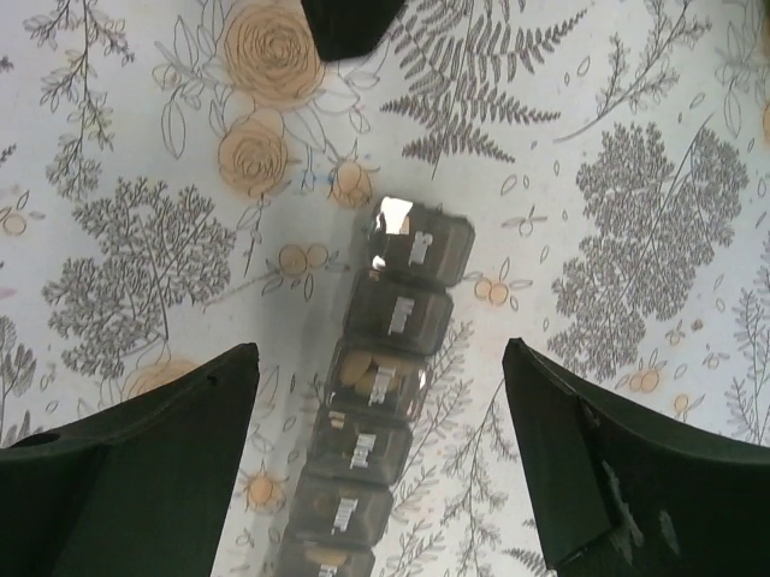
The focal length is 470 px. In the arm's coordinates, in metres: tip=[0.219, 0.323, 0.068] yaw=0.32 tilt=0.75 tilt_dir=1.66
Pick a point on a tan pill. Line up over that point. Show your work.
Tan pill: at (356, 363)
Going straight down, the gripper lands at: (364, 332)
Gap right in the image ≈ -0.003 m
Gap up in the image ≈ -0.013 m
Image right, in the arm's axes = (cos(yaw), sin(yaw)) = (cos(0.32), sin(0.32)) = (0.949, 0.315)
Image up, in the arm's axes = (-sin(yaw), cos(yaw)) = (-0.315, 0.949)
Move = gap right · image right + gap up · image up = -0.003 · (0.949, 0.315) + (-0.013) · (-0.315, 0.949) = (0.001, -0.013) m
Goal = tip + move = (0.219, 0.323) + (0.001, -0.013) = (0.220, 0.310) m
Length of the move = √(0.001² + (-0.013)²) = 0.013 m
Lined up before moving (within 0.02 m)? 0.013 < 0.02, so yes
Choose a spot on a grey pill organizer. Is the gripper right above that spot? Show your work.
Grey pill organizer: at (418, 245)
Going straight down, the gripper lands at: (364, 332)
Gap right in the image ≈ 0.020 m
Gap up in the image ≈ 0.032 m
Image right, in the arm's axes = (cos(yaw), sin(yaw)) = (cos(0.32), sin(0.32)) = (0.949, 0.315)
Image up, in the arm's axes = (-sin(yaw), cos(yaw)) = (-0.315, 0.949)
Move = gap right · image right + gap up · image up = 0.020 · (0.949, 0.315) + 0.032 · (-0.315, 0.949) = (0.009, 0.037) m
Goal = tip + move = (0.219, 0.323) + (0.009, 0.037) = (0.228, 0.360) m
Length of the move = √(0.009² + 0.037²) = 0.038 m
Lined up (within 0.02 m)? 0.038 ≥ 0.02, so no
